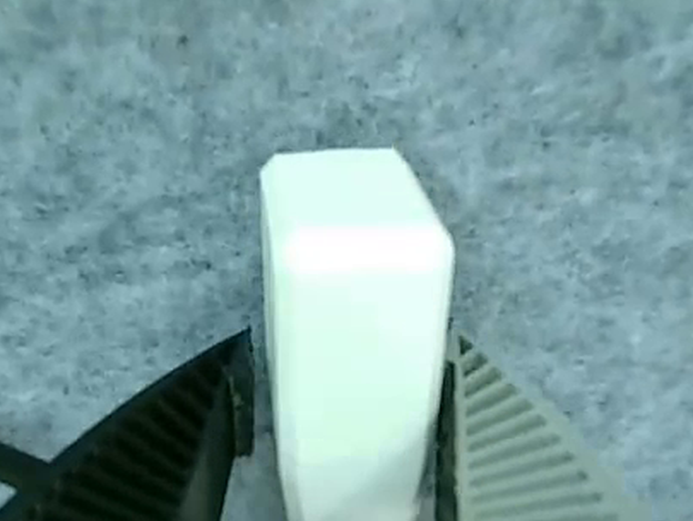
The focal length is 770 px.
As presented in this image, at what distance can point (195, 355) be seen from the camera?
0.412 ft

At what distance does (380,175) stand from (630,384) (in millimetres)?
58

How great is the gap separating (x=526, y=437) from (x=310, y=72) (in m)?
0.057

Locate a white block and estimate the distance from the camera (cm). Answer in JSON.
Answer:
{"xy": [351, 281], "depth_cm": 9.4}

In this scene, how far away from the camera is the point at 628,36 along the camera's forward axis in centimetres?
10.9

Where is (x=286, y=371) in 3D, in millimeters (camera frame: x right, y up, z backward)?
(-8, -14, -101)

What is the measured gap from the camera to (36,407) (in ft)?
0.423

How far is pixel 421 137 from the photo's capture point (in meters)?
0.113

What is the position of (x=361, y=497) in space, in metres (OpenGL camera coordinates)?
(0.002, -0.034, -0.111)

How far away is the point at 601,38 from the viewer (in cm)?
10.9

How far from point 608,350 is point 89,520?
3.24 inches

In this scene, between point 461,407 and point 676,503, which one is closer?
point 461,407

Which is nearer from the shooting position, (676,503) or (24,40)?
(24,40)

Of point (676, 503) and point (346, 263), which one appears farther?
point (676, 503)

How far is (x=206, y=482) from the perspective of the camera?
10.3 cm

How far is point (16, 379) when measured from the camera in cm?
12.7

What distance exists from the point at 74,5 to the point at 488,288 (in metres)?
0.074

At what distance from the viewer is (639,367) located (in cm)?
12.8
